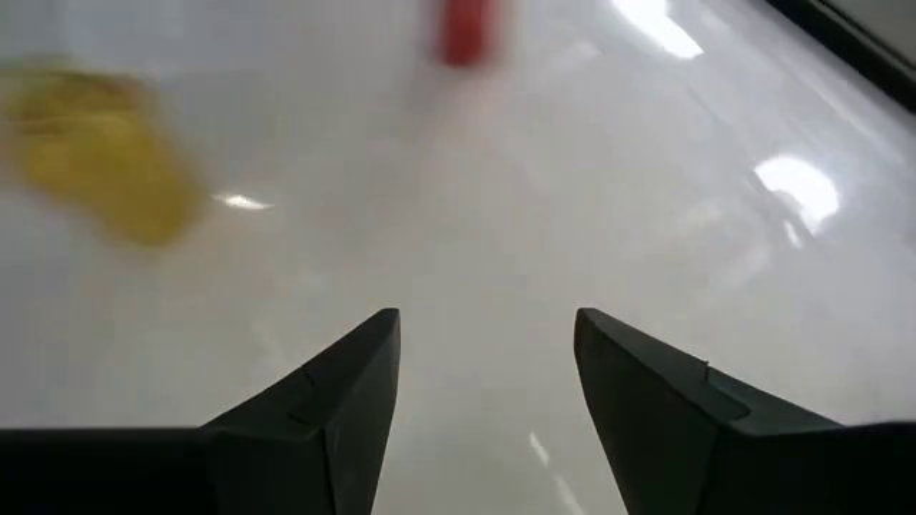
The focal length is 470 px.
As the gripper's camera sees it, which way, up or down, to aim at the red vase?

Up

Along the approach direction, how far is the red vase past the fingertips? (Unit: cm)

25.8 cm

